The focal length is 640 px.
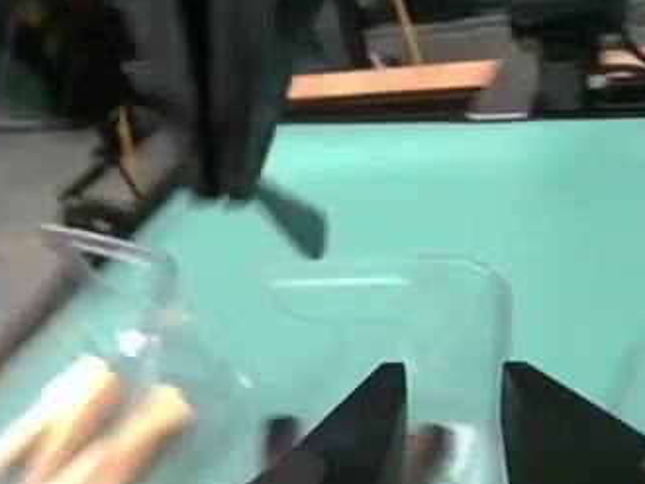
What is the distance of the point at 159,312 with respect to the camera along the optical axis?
19.77 inches

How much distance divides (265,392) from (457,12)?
10.474 ft

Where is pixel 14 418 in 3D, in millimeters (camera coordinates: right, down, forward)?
(-209, 121, 451)

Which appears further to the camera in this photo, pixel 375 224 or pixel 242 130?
pixel 375 224

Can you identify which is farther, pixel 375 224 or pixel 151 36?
pixel 375 224

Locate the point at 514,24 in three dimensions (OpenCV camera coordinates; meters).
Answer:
(0.151, -0.170, 0.491)

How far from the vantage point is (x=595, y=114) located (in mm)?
519

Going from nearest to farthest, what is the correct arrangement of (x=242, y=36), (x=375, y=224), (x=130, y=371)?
1. (x=242, y=36)
2. (x=130, y=371)
3. (x=375, y=224)

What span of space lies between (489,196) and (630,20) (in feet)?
0.59

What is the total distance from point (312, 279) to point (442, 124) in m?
0.22

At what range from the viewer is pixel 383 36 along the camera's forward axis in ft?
10.14

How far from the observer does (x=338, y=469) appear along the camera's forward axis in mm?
66

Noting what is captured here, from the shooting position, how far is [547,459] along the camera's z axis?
7.7cm

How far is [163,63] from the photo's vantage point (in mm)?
150

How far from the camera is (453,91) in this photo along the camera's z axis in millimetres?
625

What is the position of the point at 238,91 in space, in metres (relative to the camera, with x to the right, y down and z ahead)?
(-0.019, -0.034, 0.149)

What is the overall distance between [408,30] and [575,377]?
299.8 centimetres

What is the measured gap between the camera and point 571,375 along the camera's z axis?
1.088 ft

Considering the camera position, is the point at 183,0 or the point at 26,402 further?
the point at 26,402

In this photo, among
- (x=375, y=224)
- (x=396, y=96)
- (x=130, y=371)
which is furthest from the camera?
(x=396, y=96)

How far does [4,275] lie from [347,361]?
99.11 inches

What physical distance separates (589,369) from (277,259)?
0.856ft

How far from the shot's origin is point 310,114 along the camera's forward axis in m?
0.70
